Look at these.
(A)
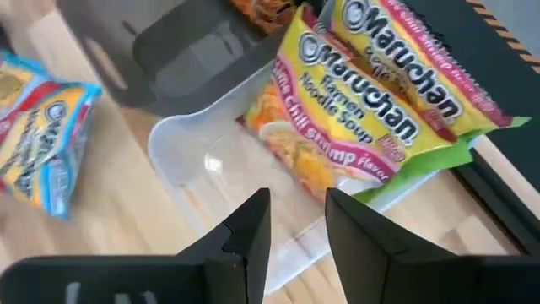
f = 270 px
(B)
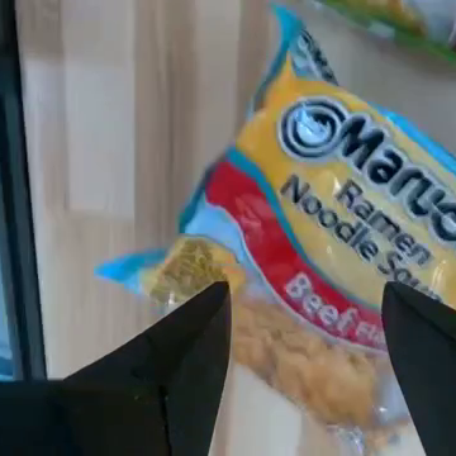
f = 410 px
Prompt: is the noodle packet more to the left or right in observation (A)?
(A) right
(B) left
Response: (B) left

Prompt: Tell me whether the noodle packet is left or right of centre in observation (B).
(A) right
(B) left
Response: (A) right

